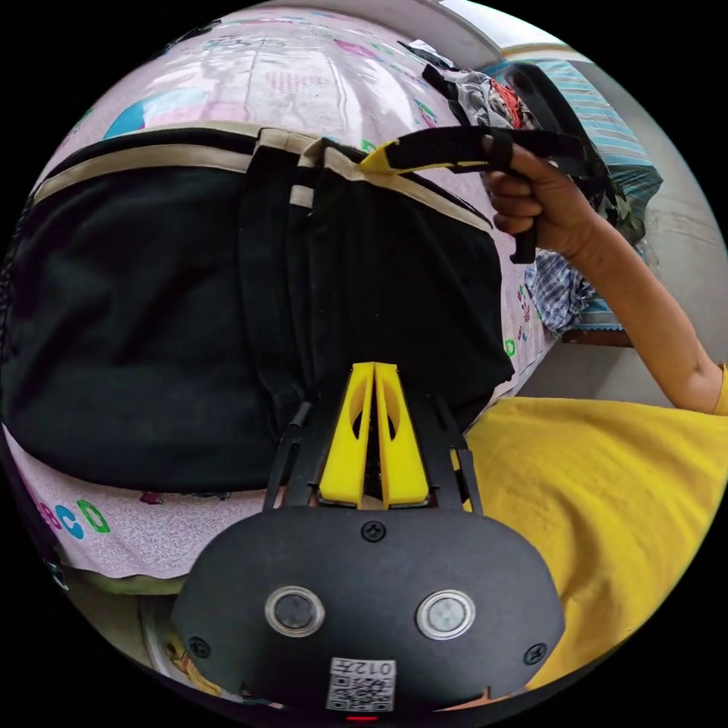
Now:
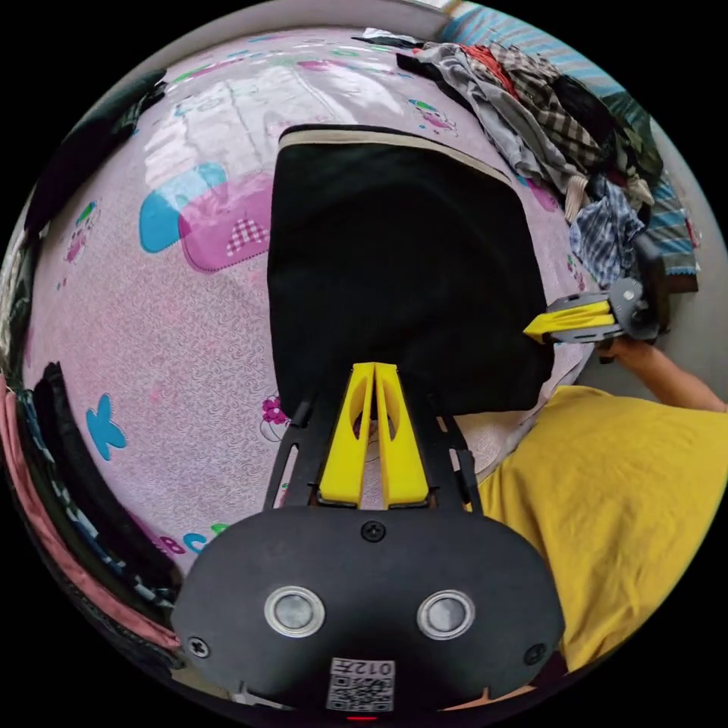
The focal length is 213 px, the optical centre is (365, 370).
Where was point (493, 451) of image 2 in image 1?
hidden
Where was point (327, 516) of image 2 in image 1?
on the gripper
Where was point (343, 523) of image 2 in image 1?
on the gripper
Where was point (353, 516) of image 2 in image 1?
on the gripper
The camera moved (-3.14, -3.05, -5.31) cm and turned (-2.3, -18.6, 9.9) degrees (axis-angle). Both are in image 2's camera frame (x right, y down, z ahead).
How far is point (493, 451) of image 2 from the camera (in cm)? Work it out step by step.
Match in image 1: hidden, so can't triangulate
Depth by eye ≈ 28.1 cm
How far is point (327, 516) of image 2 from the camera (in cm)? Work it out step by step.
Match in image 1: it moves with the camera, so can't triangulate
Depth by eye ≈ 5.0 cm
